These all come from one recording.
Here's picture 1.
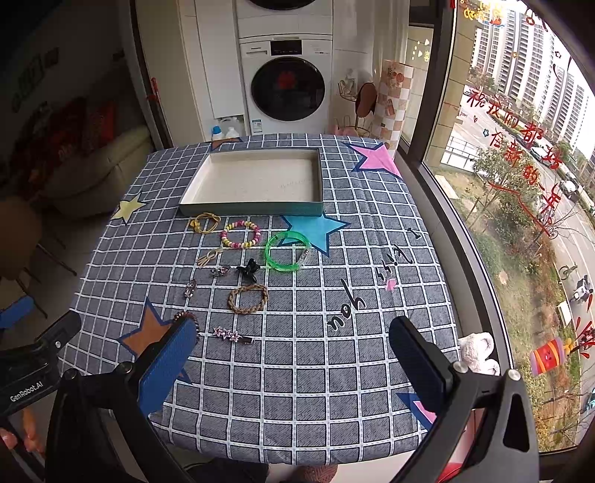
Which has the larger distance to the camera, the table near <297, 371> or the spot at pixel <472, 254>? The spot at pixel <472, 254>.
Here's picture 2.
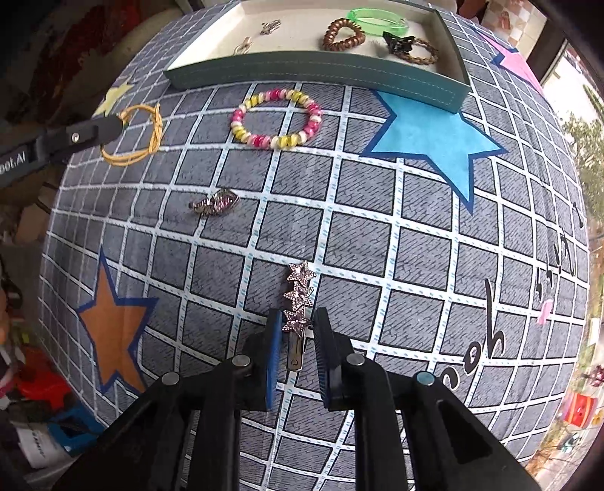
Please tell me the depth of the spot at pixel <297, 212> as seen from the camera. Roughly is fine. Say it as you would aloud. Fourteen centimetres.
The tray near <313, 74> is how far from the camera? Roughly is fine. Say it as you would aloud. Fifteen centimetres.
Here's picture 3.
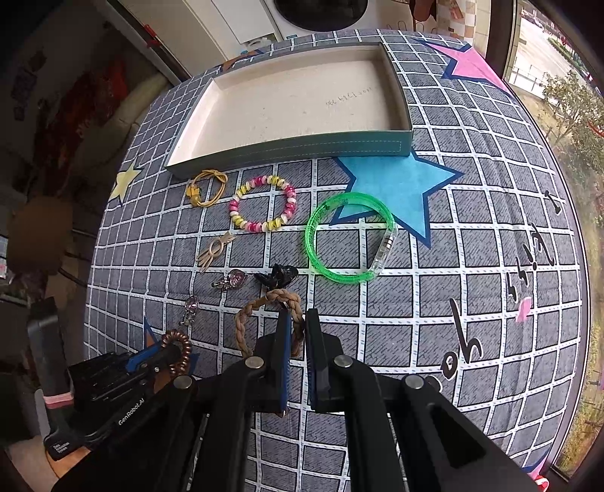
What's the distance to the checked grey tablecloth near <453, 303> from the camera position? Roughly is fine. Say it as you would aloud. Fifteen centimetres.
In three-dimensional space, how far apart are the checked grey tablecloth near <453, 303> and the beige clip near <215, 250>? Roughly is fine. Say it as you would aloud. Twenty-three centimetres.
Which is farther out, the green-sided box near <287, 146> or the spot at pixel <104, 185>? The spot at pixel <104, 185>.
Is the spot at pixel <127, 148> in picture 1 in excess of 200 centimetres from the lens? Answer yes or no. No.
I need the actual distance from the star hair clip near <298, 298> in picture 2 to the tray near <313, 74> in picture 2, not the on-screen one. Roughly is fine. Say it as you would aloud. Eighteen centimetres.
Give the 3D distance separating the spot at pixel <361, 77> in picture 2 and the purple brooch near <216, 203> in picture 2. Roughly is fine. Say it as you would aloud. Fifteen centimetres.
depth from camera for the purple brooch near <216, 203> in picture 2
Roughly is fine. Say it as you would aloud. Fifteen centimetres.
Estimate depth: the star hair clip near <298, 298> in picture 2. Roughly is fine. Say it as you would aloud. Thirteen centimetres.
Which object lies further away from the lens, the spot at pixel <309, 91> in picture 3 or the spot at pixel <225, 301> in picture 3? The spot at pixel <309, 91> in picture 3.
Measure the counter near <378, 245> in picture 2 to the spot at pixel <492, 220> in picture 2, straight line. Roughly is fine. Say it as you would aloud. Nine centimetres.
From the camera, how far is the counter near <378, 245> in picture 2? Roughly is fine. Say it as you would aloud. Thirteen centimetres.
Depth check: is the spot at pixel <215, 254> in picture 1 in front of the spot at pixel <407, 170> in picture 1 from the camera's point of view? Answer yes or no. Yes.
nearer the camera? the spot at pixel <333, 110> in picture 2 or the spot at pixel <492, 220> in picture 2 The spot at pixel <492, 220> in picture 2.
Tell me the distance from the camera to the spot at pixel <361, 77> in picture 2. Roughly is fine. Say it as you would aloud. Fourteen centimetres.
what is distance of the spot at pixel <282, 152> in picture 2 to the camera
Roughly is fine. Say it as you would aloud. Fifteen centimetres.
